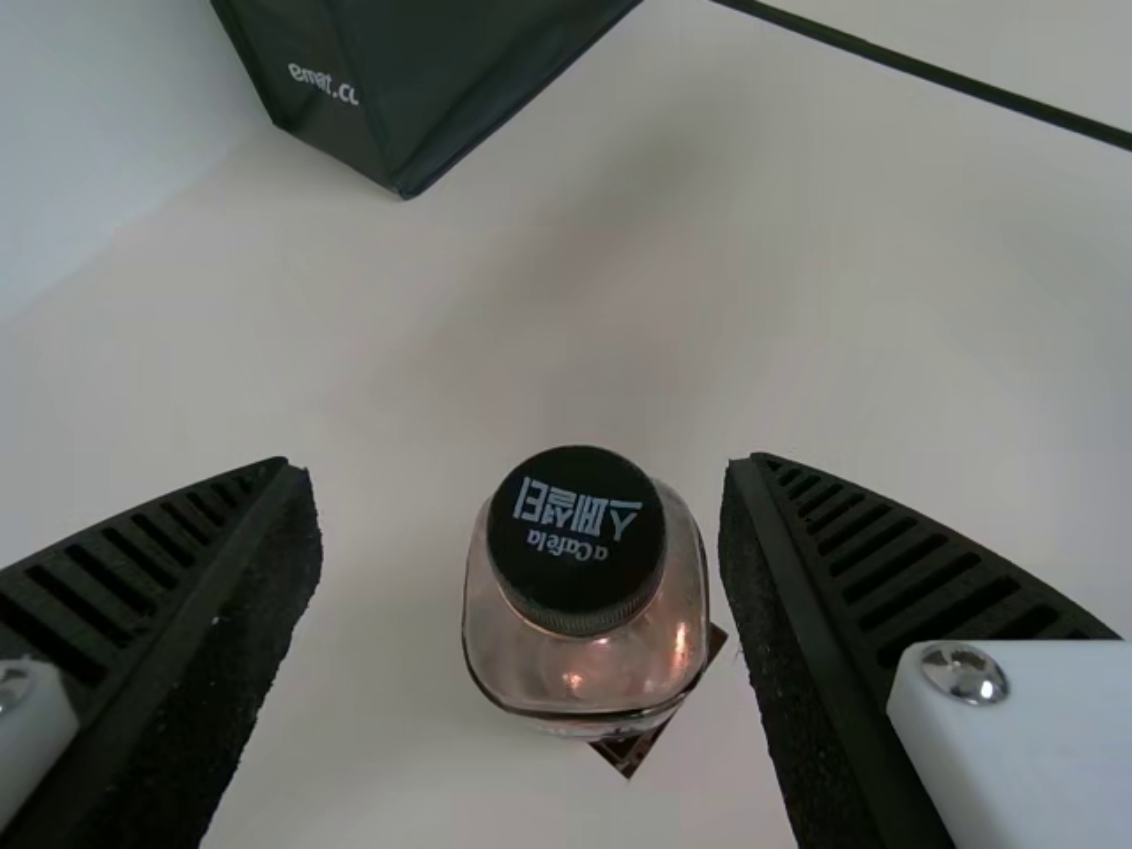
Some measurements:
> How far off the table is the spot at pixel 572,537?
16.6 centimetres
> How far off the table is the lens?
30.6 centimetres
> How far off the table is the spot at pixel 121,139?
4.5 centimetres
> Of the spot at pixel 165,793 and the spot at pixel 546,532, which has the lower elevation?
the spot at pixel 546,532
